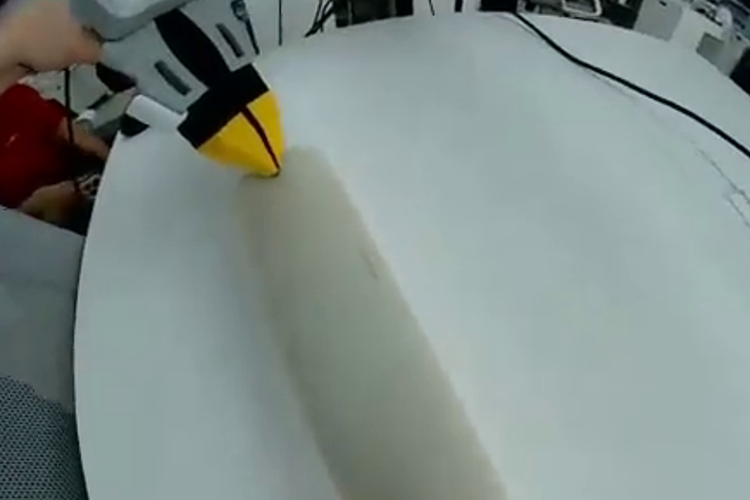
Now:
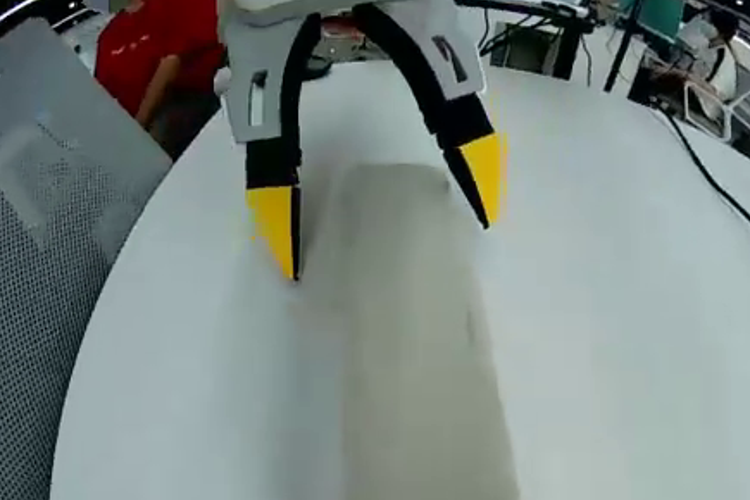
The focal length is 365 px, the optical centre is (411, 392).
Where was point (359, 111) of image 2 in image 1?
hidden
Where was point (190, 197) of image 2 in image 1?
[116, 258]
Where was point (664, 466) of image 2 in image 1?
[590, 313]
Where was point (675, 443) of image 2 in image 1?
[594, 292]
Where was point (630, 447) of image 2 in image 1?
[551, 307]
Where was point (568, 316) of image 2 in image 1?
[460, 222]
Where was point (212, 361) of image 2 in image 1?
[192, 375]
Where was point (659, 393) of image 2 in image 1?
[564, 256]
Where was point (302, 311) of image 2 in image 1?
[246, 305]
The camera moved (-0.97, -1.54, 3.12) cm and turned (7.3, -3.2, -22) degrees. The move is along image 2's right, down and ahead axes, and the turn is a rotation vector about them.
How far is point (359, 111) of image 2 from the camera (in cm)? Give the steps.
Match in image 1: hidden, so can't triangulate
Estimated depth ≈ 25.2 cm
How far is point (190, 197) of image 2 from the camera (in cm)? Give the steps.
Match in image 1: (116, 258)
Lens distortion: too large to triangulate
Estimated depth ≈ 20.7 cm
